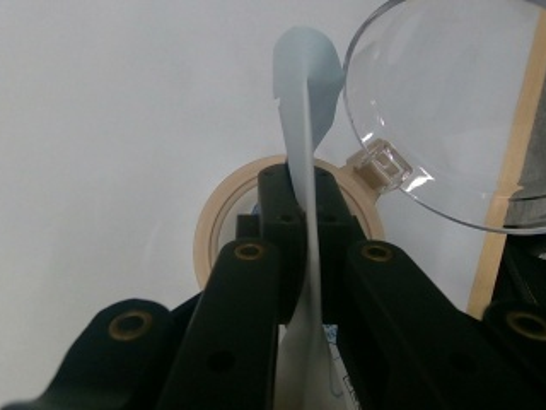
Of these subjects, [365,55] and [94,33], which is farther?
[94,33]

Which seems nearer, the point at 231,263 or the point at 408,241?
the point at 231,263

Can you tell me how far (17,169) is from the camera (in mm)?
231

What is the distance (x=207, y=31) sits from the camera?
25.4 centimetres

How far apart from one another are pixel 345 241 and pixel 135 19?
0.237 metres

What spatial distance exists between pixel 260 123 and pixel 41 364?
0.668 ft

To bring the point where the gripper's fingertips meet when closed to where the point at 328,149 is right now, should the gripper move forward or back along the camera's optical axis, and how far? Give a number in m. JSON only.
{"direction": "forward", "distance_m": 0.147}

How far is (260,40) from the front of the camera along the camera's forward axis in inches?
10.12

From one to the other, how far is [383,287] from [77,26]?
0.268 metres

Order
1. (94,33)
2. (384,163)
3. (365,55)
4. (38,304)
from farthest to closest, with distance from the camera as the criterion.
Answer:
(94,33)
(38,304)
(384,163)
(365,55)

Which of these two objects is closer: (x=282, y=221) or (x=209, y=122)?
(x=282, y=221)

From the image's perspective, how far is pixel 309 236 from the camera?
3.49 inches

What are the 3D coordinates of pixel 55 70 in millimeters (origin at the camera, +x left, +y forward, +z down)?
(143, 240, -88)

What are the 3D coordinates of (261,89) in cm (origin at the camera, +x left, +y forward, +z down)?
(0.8, 25.4, -7.9)

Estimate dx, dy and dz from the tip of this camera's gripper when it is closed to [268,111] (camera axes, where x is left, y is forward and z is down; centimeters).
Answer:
(0.6, 14.5, -5.9)

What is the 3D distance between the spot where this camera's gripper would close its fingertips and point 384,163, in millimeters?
54

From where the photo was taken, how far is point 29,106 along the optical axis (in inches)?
9.28

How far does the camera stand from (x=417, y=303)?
2.52 inches

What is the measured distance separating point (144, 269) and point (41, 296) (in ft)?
0.209

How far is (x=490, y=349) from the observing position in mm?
54

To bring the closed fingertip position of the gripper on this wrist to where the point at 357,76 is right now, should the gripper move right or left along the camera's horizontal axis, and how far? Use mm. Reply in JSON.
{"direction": "right", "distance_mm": 23}

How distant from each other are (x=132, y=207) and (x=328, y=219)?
0.582 feet

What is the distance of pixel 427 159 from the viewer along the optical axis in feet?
0.454

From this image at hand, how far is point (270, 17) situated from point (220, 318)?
9.83 inches

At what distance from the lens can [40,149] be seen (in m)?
0.234

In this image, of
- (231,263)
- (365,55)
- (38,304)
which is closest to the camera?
(231,263)

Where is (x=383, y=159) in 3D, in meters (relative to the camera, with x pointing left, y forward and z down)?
(-0.042, 0.142, -0.017)
